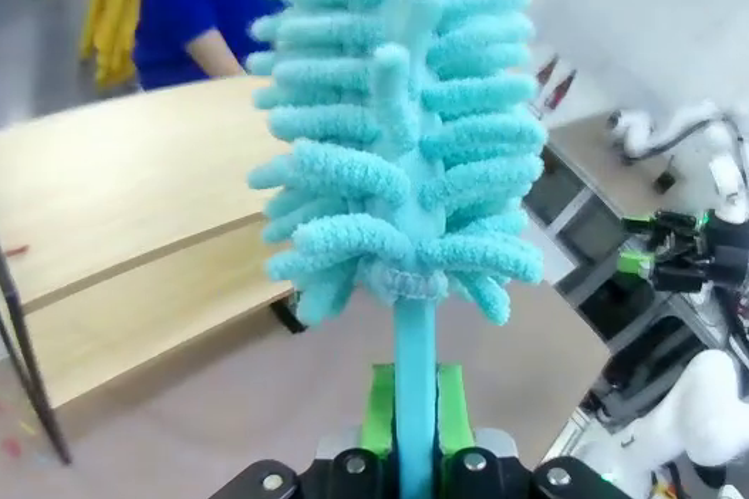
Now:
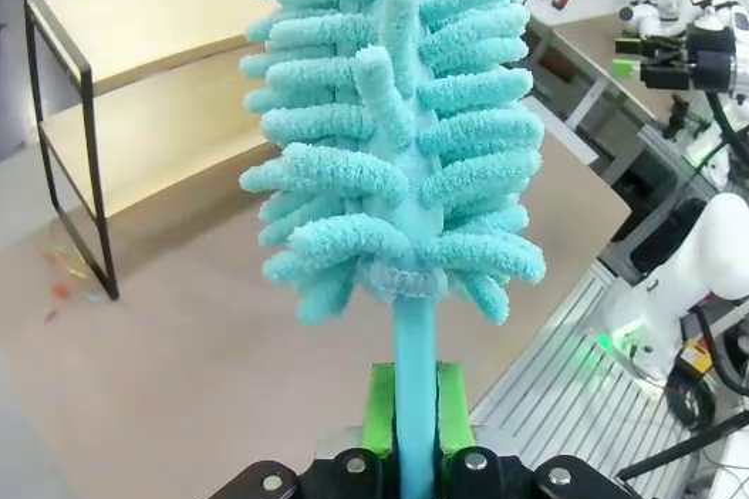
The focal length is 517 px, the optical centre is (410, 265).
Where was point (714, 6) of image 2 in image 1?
[738, 194]
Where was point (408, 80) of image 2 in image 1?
moved
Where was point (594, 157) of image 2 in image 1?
[574, 266]
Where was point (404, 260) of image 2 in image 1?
moved
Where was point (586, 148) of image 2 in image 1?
[565, 261]
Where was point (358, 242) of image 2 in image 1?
moved
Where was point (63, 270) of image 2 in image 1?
[11, 422]
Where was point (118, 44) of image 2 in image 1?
[56, 239]
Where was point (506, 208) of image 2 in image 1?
moved
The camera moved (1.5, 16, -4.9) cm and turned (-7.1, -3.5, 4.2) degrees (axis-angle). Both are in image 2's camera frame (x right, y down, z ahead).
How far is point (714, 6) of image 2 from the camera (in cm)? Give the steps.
In image 1: (738, 194)
Lens distortion: too large to triangulate
Depth by eye ≈ 52.1 cm
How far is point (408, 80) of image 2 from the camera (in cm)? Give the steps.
In image 1: it moved, so can't triangulate
Depth by eye ≈ 10.8 cm
